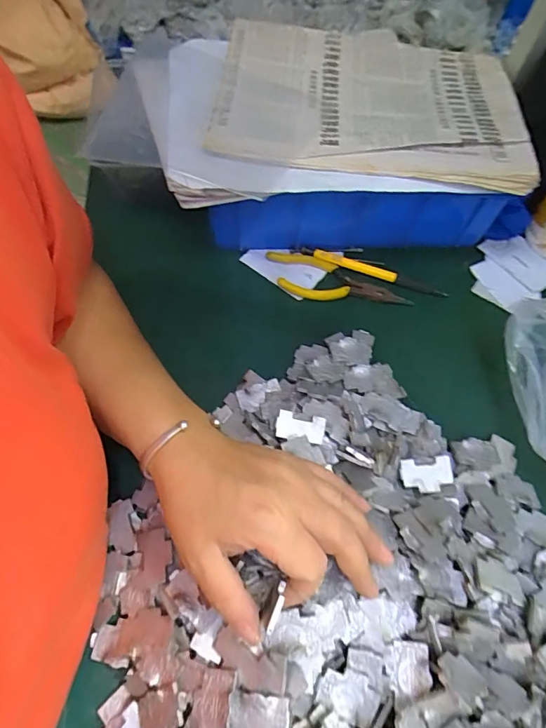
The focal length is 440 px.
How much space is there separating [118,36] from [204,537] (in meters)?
2.41

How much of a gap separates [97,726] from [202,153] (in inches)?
16.31

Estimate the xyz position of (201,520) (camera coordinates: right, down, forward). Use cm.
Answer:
(-3.9, 8.5, 24.0)

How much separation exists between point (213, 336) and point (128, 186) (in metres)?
0.18

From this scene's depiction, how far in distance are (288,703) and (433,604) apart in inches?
4.08

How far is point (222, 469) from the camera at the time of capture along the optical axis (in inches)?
10.05

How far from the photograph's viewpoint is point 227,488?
0.803 ft

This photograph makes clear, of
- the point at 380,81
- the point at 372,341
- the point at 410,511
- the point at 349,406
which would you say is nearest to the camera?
the point at 410,511

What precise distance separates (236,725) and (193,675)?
34 mm

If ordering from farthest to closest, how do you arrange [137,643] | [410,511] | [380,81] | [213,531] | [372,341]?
[380,81], [372,341], [410,511], [137,643], [213,531]

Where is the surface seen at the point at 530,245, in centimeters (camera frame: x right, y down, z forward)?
(26.4, -12.1, 45.2)

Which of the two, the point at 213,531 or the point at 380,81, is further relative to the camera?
the point at 380,81

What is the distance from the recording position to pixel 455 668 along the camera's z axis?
252 millimetres

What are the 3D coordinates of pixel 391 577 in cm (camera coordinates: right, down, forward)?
(7.6, 13.7, 28.2)

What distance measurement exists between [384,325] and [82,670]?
34.9 centimetres

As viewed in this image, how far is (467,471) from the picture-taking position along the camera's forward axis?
0.34m

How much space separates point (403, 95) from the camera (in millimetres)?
433

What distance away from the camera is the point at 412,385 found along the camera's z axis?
0.41 meters

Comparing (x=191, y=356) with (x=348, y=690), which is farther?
(x=191, y=356)

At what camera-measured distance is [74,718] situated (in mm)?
265

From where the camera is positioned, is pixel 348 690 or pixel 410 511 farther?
pixel 410 511

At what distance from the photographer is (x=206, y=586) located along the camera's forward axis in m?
0.24

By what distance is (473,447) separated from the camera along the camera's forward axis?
346 millimetres
